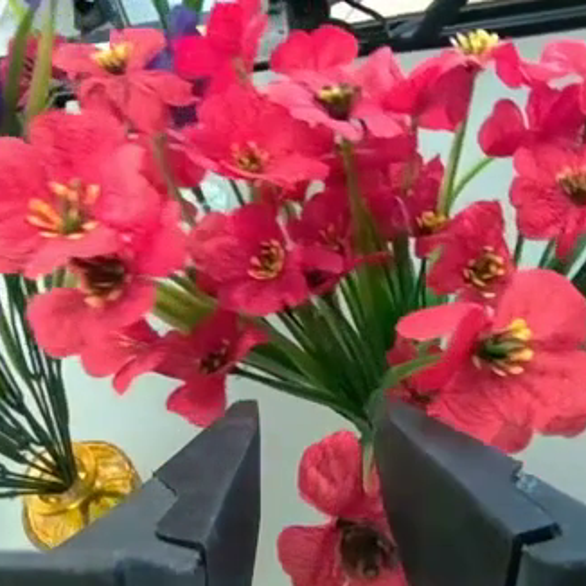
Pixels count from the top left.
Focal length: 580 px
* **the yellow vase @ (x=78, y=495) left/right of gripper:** Left.
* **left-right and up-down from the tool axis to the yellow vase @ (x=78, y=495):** Left by 11.6 cm, down by 15.2 cm.
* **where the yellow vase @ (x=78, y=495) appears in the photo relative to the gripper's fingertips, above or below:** Below.
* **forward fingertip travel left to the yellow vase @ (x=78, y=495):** 19.0 cm.
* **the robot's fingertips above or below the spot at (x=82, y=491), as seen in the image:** Above.
